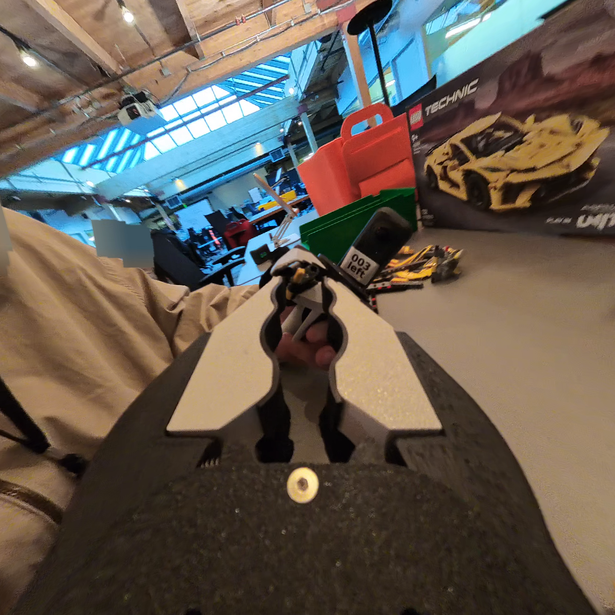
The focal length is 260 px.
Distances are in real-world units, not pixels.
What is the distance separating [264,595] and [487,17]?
229.63 inches

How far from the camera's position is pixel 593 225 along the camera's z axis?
1.129 ft

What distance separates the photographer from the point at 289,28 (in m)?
3.90

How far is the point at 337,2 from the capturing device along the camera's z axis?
3846 millimetres

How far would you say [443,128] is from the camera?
1.589 feet

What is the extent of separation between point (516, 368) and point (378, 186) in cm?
72.3

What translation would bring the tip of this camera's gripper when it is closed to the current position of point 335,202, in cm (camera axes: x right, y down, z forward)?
(9.9, -34.9, 74.1)

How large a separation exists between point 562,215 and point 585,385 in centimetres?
30.3

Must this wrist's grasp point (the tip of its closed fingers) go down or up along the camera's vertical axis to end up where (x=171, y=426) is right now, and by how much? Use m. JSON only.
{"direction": "down", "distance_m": 0.045}

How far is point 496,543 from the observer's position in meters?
0.04

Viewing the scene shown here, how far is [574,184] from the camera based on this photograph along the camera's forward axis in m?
0.34

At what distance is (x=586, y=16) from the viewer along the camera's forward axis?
0.28 metres

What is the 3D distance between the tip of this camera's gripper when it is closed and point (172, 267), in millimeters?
1348

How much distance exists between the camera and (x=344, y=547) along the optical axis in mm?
42

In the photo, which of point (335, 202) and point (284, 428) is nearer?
point (284, 428)

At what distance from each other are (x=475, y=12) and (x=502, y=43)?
794 millimetres

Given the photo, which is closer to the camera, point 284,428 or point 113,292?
point 284,428

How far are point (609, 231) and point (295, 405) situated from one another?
1.497 feet

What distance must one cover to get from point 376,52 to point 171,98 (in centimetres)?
349.0

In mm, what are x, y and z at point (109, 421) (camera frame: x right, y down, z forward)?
(-208, 120, 271)

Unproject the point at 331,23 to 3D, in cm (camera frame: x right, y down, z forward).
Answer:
(37.8, -443.6, 403.5)

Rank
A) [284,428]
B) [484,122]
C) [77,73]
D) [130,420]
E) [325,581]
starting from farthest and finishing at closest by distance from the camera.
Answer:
[77,73]
[484,122]
[284,428]
[130,420]
[325,581]

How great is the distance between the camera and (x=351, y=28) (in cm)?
227.3

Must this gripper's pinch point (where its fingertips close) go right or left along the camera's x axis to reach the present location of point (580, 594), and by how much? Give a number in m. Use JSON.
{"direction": "right", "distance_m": 0.044}

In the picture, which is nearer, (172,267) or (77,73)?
(172,267)

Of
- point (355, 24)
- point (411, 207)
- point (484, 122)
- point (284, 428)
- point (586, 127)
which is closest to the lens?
point (284, 428)

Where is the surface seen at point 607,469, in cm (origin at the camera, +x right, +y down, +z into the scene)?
(17.7, 9.6, 15.3)
